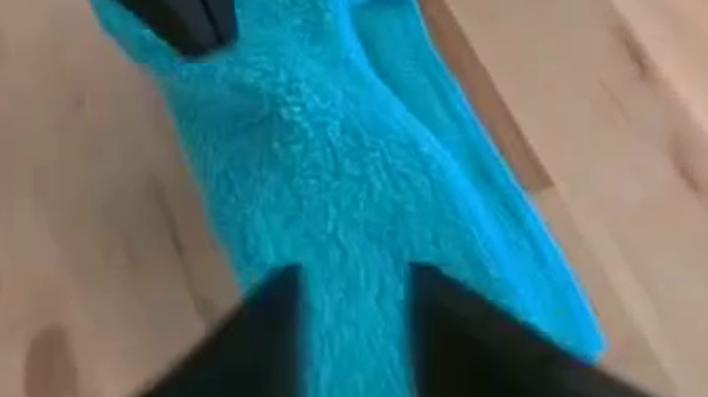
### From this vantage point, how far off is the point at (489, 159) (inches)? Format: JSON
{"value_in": 7.5}

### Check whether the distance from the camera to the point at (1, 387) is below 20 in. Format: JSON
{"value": true}

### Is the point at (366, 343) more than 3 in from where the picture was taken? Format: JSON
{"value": true}

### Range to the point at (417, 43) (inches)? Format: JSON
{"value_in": 7.9}

